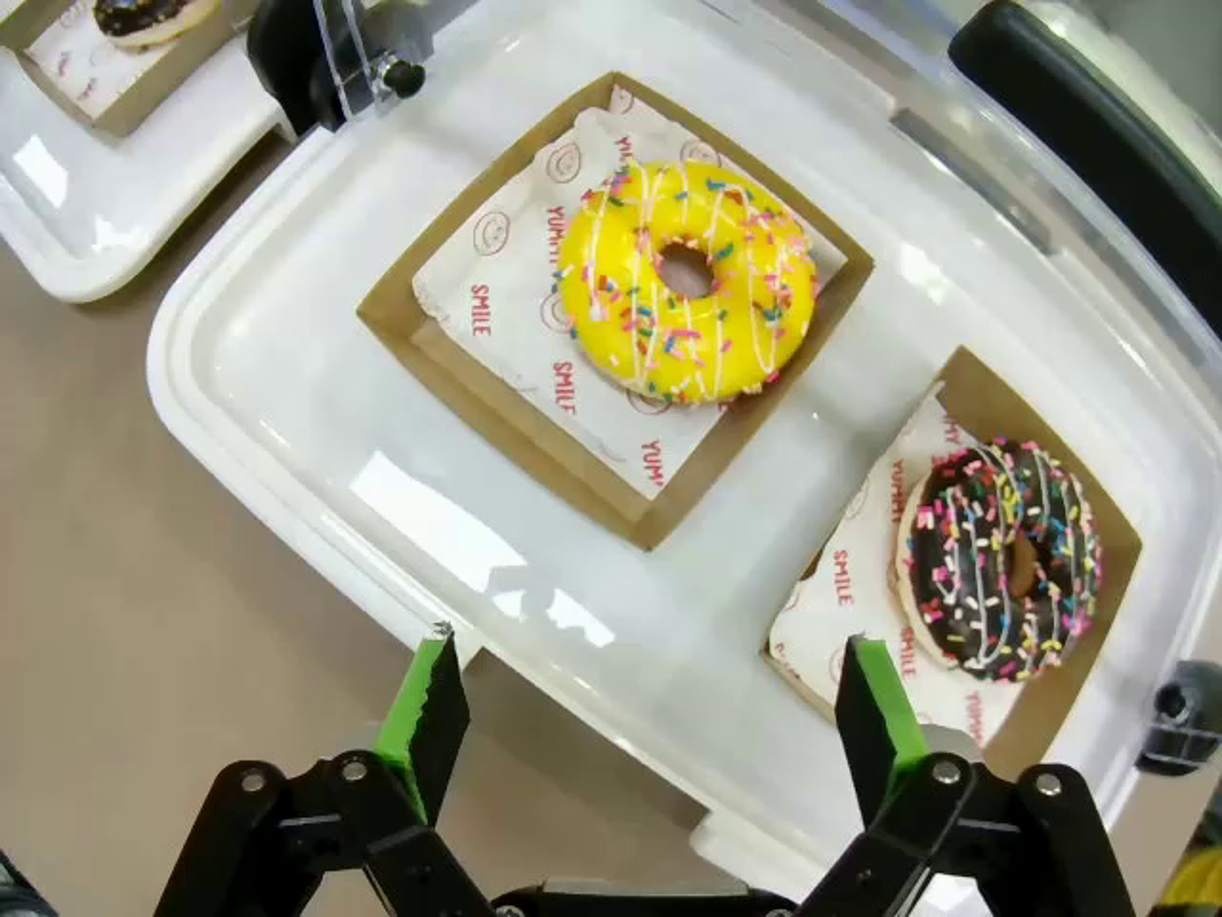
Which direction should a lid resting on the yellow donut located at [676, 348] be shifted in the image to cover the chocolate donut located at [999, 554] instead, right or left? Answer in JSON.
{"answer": "right"}

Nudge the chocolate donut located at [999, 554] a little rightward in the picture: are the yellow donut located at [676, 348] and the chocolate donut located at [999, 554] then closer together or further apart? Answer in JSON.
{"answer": "further apart"}

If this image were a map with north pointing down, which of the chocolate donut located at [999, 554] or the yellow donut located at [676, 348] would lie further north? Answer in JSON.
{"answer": "the chocolate donut"}

